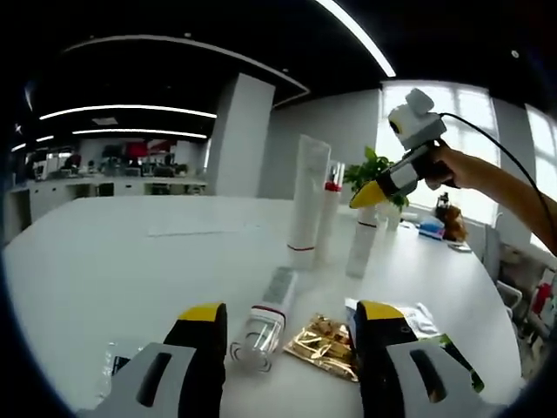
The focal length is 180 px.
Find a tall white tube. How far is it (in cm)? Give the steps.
Position in the image: (314, 152)
Opposite edges: (301, 268), (315, 139)
Span in pixels = sqrt((315 - 301)**2 + (268 - 139)**2) = 130 px
True span ~ 18.1 cm
Distance = focal length * true span / span in pixels = 180 * 18.1 / 130 = 25.1 cm
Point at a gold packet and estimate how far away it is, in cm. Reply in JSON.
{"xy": [322, 344], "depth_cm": 12.1}
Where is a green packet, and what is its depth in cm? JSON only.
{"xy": [419, 318], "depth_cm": 14.6}
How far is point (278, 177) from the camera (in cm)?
329.9
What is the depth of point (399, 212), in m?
0.758
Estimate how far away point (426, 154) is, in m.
0.178
